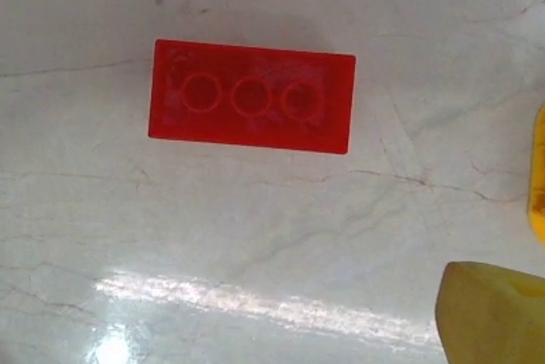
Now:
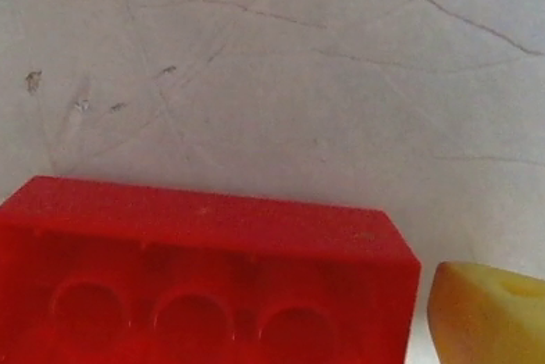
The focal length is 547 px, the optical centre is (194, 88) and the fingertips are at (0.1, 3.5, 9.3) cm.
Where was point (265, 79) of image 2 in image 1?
out of view
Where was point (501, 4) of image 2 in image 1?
out of view
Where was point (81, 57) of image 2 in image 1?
out of view
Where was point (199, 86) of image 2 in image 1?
[245, 0]
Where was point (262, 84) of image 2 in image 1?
out of view
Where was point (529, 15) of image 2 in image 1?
out of view
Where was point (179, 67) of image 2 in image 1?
out of view
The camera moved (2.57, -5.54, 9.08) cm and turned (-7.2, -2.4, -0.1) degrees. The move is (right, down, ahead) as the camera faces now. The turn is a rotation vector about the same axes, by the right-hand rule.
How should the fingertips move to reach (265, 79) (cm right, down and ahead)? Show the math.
In image 1: out of view, so can't triangulate
Depth ≈ 9.8 cm
Right of the camera = (x - centre x) · depth / focal length = (265 - 194) · 9.8 / 547 = 1.3 cm
Down from the camera = (y - centre y) · depth / focal length = (79 - 88) · 9.8 / 547 = -0.2 cm
Offset = (right, down, depth) - fingertips = (1.3, -0.2, 9.8) - (0.1, 3.5, 9.3) = (1.2, -3.7, 0.5) cm
Between the fingers? no
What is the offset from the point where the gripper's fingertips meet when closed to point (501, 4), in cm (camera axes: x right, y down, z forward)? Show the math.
In image 1: out of view, so can't triangulate
Depth ≈ 9.2 cm
Right of the camera = (x - centre x) · depth / focal length = (501 - 194) · 9.2 / 547 = 5.2 cm
Down from the camera = (y - centre y) · depth / focal length = (4 - 88) · 9.2 / 547 = -1.4 cm
Offset = (right, down, depth) - fingertips = (5.2, -1.4, 9.2) - (0.1, 3.5, 9.3) = (5.1, -4.9, -0.1) cm
Between the fingers? no
